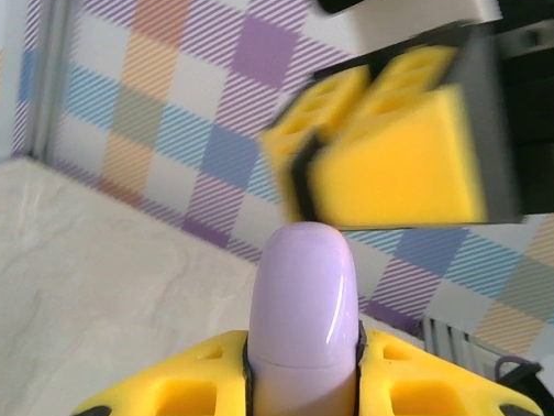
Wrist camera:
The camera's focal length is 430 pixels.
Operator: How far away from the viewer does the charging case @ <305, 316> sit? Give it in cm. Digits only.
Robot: 7.1
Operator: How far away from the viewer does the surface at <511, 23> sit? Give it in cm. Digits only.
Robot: 13.8
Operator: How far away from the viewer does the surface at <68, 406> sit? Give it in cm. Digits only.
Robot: 37.9
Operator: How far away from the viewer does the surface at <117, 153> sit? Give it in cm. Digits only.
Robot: 77.5
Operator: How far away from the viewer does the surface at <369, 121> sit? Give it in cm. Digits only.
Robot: 10.0
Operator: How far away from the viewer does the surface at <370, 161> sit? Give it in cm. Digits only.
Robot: 9.3
